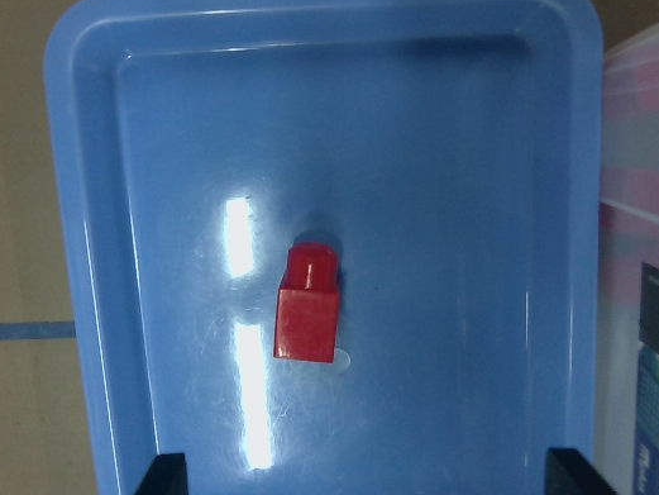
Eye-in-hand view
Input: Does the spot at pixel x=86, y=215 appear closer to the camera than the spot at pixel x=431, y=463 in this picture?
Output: Yes.
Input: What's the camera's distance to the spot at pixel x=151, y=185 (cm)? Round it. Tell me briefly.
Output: It's 30 centimetres away.
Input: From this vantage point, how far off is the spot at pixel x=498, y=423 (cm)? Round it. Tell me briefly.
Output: It's 33 centimetres away.
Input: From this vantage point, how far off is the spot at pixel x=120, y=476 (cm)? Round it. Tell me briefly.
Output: That's 31 centimetres.
